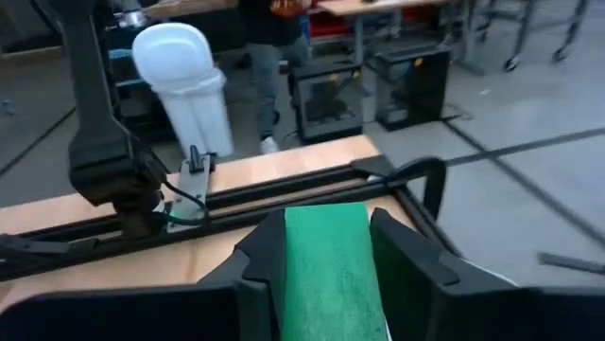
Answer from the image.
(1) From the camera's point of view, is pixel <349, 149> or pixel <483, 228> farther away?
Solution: pixel <483, 228>
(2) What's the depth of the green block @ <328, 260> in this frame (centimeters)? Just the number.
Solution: 9.1
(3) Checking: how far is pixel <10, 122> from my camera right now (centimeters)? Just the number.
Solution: 294.8
